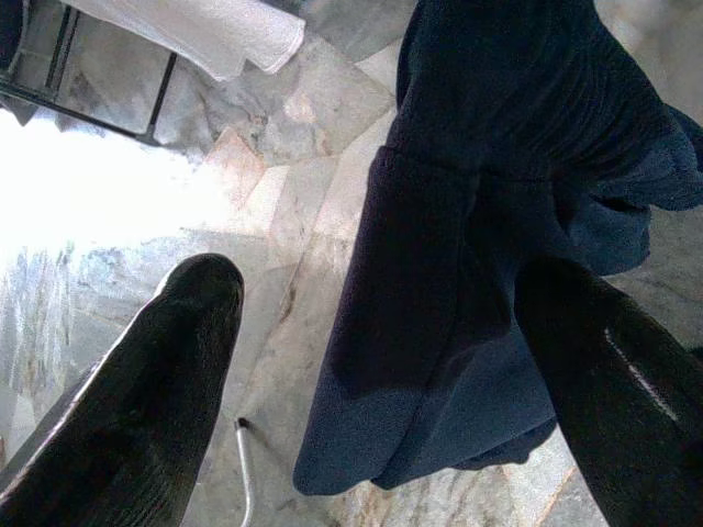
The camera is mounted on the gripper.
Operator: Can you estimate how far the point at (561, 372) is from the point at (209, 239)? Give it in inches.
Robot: 45
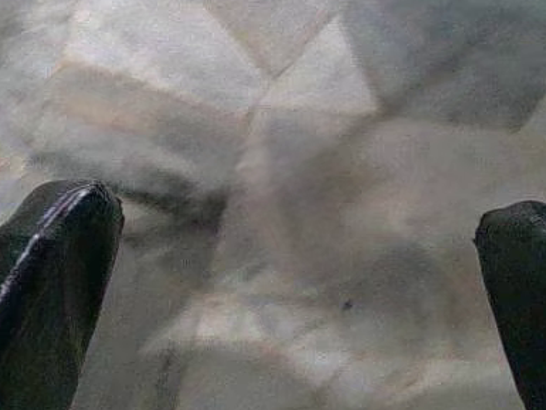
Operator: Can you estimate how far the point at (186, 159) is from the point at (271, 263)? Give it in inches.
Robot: 7
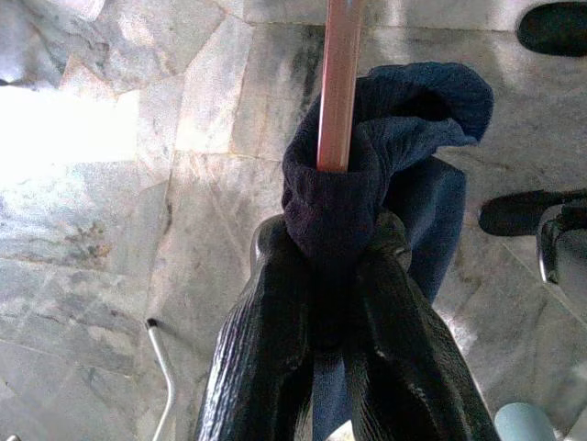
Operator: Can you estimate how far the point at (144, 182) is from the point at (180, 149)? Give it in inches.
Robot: 6
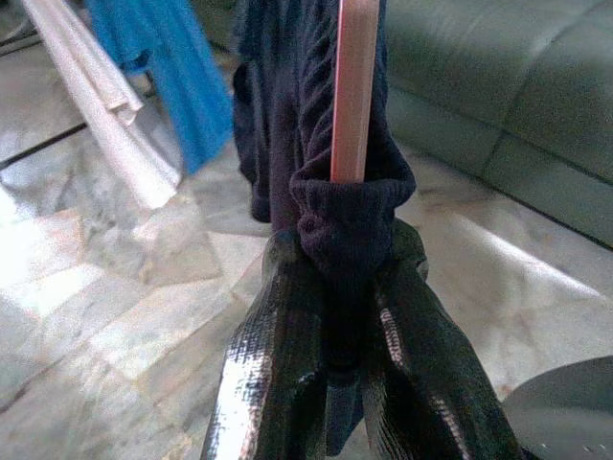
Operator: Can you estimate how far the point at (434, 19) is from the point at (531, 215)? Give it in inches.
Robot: 23
